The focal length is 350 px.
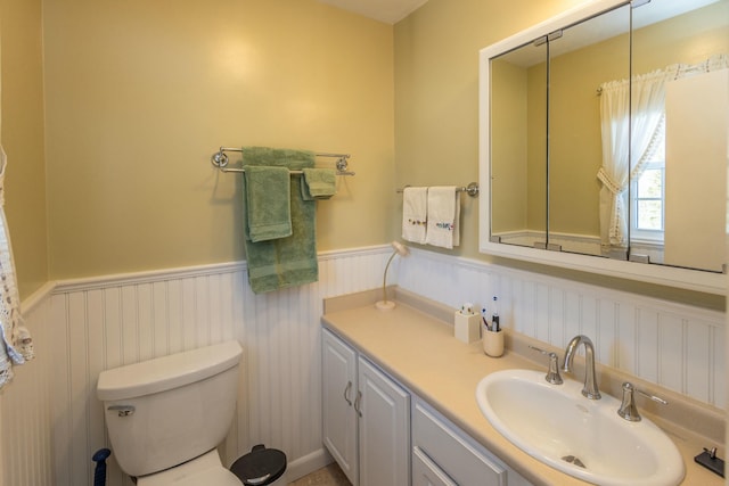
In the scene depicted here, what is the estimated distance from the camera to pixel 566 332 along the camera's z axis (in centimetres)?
128

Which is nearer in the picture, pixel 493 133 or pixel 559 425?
pixel 559 425

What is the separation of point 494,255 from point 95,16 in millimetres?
1817

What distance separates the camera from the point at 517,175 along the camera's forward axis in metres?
1.38

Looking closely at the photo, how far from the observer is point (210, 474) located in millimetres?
1333

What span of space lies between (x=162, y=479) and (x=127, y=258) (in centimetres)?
85

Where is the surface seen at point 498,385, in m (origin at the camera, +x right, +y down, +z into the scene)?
(0.46, 0.49, 1.20)

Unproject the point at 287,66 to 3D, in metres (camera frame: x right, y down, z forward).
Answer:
(-0.38, -0.87, 1.73)

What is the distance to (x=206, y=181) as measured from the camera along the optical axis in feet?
5.10

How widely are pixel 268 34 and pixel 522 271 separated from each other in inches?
62.3

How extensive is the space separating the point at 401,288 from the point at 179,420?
4.14 ft

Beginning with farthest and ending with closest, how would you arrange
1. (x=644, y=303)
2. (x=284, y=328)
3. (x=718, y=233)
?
(x=284, y=328) > (x=644, y=303) > (x=718, y=233)

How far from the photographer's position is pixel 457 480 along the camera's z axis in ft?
3.45

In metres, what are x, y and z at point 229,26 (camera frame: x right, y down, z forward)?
(-0.61, -0.97, 1.57)

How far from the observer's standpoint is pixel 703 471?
82 centimetres

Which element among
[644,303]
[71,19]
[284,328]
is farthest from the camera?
[284,328]

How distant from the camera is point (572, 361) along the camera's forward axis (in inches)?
44.4

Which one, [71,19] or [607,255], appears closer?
[607,255]

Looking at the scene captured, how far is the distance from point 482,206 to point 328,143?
876 millimetres

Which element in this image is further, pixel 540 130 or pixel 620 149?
pixel 540 130

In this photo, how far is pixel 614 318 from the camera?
3.72 ft

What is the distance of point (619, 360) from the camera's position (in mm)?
1130

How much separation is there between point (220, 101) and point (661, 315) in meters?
1.81
